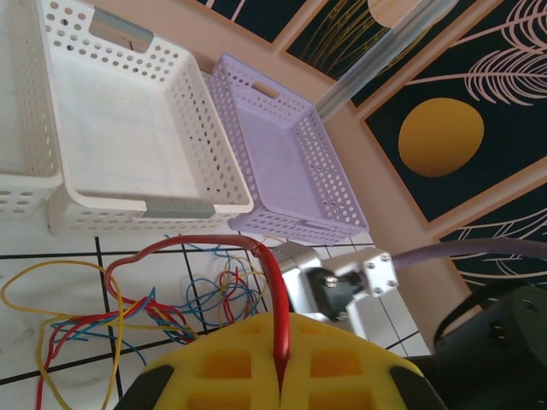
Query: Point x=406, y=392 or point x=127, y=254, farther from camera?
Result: Point x=127, y=254.
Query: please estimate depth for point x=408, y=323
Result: Approximately 67.9 cm.
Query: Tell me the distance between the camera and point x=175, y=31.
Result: Approximately 60.1 cm.
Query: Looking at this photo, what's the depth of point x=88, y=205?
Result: Approximately 27.1 cm.
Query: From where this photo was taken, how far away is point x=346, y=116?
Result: Approximately 91.0 cm.
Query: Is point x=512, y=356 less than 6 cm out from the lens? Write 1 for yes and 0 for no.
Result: 0
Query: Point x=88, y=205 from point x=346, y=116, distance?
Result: Approximately 76.8 cm.
